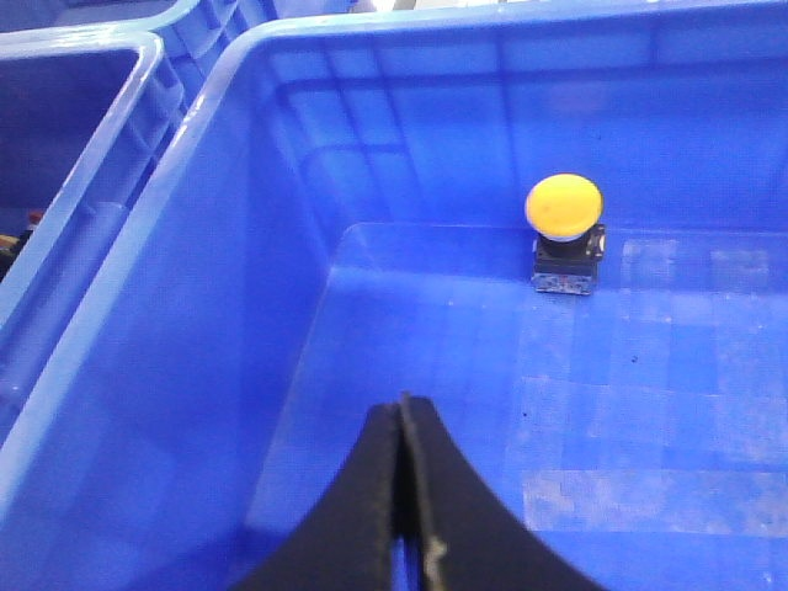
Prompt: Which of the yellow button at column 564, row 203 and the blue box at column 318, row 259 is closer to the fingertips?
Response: yellow button

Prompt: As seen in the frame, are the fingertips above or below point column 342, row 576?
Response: above

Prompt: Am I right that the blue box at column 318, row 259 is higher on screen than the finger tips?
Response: yes

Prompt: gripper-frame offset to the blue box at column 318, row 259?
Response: 5.0 cm to the left, 5.4 cm down, 27.8 cm forward

